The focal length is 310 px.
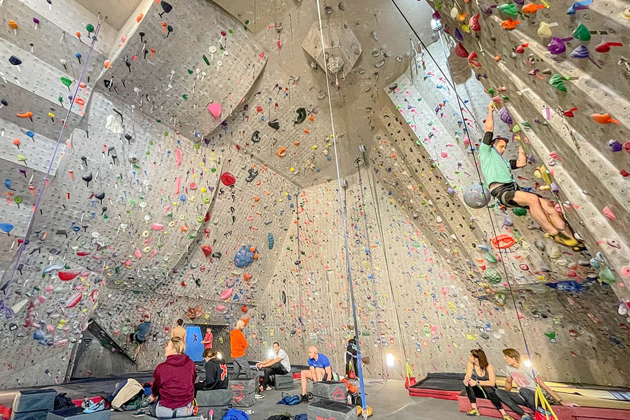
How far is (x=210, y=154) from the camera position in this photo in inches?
213

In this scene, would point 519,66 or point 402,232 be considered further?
point 402,232

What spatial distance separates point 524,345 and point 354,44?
514 centimetres

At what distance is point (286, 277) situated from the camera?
24.5 feet

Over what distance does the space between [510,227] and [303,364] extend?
5176 mm

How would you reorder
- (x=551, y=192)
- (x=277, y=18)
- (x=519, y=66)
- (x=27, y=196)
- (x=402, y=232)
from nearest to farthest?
(x=519, y=66)
(x=551, y=192)
(x=27, y=196)
(x=277, y=18)
(x=402, y=232)

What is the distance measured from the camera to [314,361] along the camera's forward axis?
3842 mm

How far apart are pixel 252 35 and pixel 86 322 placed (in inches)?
202

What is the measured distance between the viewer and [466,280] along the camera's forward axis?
205 inches

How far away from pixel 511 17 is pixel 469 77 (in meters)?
1.89

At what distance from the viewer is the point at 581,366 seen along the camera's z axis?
4.43 meters

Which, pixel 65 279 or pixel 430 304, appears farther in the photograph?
pixel 430 304

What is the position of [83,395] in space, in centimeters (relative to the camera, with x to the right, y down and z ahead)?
(-274, 220, 370)

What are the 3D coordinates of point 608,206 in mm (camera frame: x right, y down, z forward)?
(1902, -21, 2025)

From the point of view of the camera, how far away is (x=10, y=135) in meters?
3.51

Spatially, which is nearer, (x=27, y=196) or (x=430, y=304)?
(x=27, y=196)

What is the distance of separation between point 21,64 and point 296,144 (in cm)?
400

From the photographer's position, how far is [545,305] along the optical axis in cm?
455

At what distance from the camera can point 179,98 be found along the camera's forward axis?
4641mm

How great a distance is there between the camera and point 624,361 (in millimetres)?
4168

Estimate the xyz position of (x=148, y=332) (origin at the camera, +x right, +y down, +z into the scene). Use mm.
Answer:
(-3097, 2273, 5805)

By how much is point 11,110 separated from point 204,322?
16.4 feet

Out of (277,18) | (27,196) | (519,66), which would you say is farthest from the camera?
(277,18)
